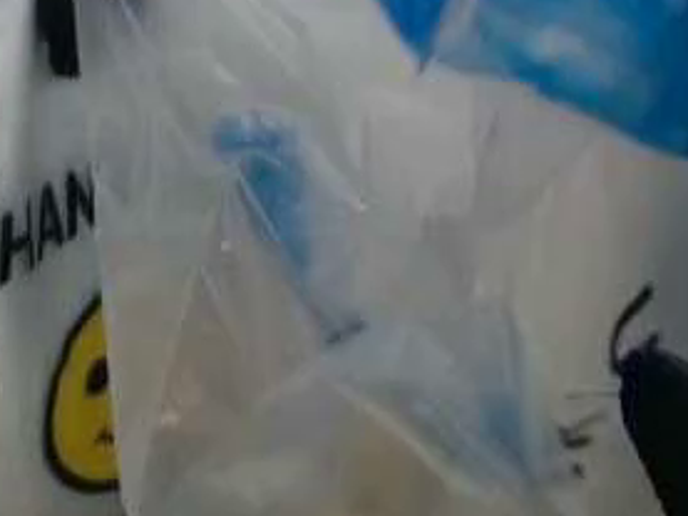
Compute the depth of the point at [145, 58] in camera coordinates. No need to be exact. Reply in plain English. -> 38 centimetres.
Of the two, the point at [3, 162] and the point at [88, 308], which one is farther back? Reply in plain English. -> the point at [88, 308]
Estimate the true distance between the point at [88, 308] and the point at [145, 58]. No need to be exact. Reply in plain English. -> roughly 10 centimetres
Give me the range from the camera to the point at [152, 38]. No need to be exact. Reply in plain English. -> The camera is 38 centimetres from the point at [152, 38].
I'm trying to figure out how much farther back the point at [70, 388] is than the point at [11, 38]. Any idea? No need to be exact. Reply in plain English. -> Around 5 centimetres deeper.
